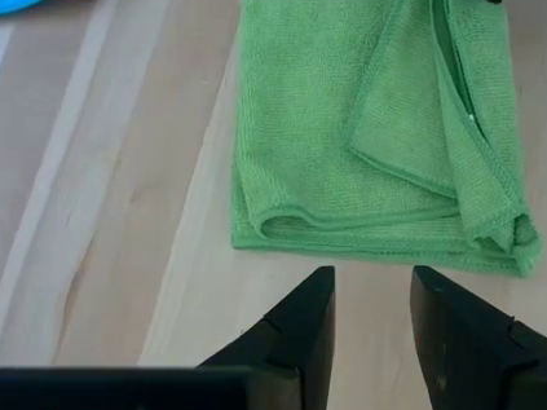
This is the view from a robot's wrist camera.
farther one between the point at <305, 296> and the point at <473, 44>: the point at <473, 44>
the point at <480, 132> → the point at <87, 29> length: 10 in
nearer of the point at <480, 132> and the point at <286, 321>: the point at <286, 321>
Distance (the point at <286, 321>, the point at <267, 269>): 6 in
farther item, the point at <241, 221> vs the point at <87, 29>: the point at <87, 29>
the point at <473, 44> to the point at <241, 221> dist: 6 in
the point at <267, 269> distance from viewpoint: 9 in
